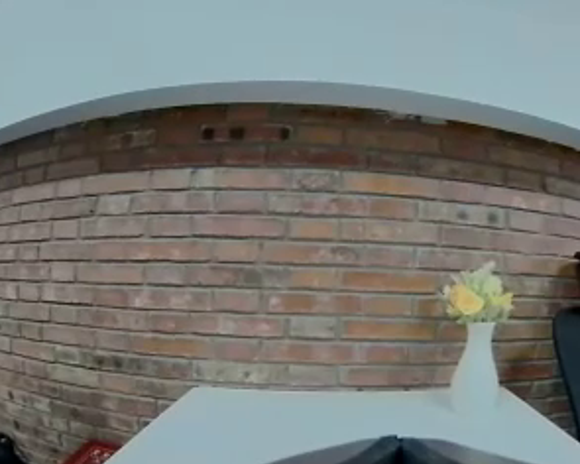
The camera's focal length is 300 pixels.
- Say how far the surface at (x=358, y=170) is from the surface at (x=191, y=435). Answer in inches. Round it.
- 26 inches
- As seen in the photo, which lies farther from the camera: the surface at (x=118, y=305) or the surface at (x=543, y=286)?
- The surface at (x=118, y=305)
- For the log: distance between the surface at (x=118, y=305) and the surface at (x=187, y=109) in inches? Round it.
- 21 inches
